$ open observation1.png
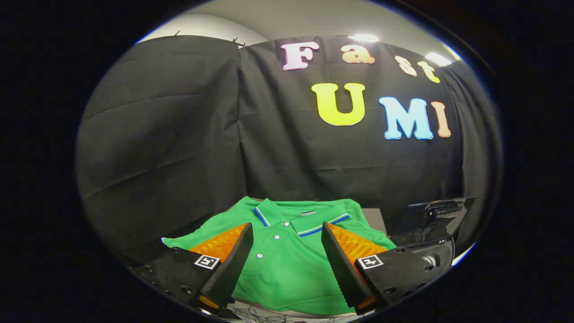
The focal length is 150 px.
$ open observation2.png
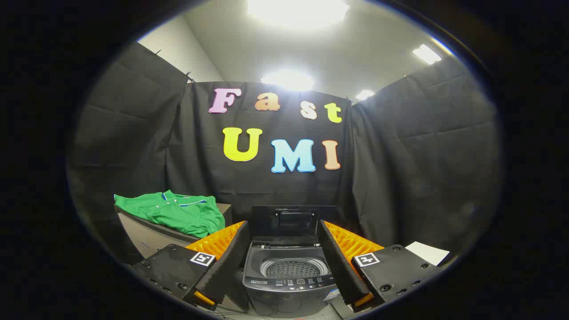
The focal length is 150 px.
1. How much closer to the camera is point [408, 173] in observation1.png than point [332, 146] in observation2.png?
556 millimeters
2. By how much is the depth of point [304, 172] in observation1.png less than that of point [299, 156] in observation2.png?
291 millimeters
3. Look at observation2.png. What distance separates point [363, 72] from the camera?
~2039 millimeters
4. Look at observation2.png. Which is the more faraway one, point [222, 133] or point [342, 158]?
point [342, 158]
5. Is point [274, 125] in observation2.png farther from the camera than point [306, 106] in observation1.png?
yep
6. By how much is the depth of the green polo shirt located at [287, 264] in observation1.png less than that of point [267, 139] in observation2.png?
1010 millimeters
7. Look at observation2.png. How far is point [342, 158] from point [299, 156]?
~417 millimeters
